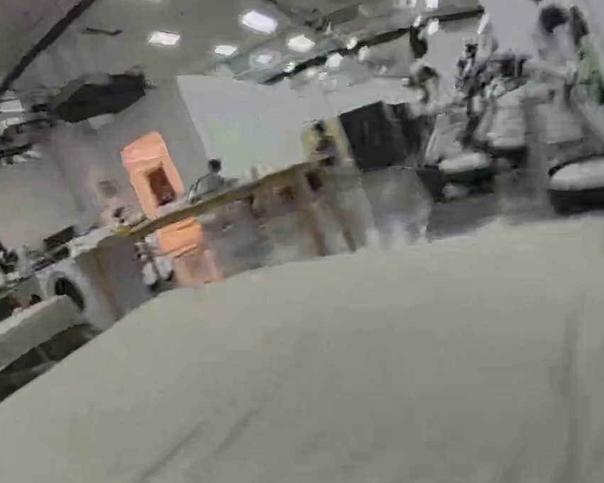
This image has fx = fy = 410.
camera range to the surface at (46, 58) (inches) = 260.5
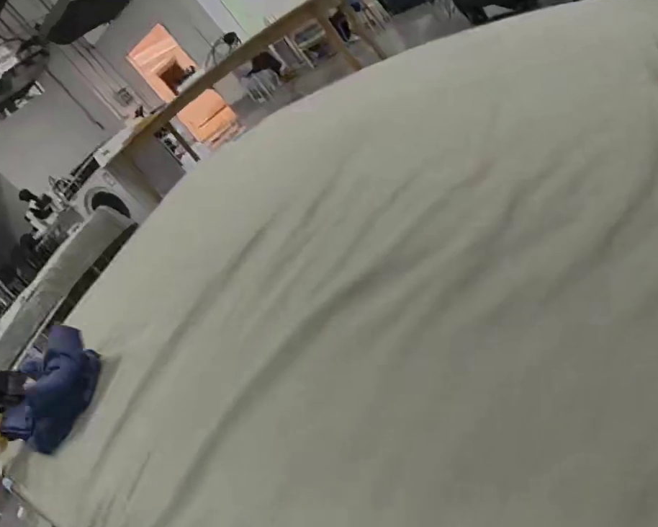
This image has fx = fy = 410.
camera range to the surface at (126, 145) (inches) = 90.1
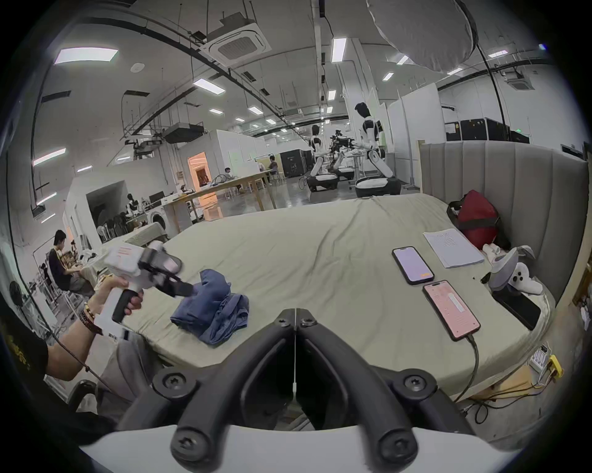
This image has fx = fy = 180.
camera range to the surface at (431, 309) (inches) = 10.8
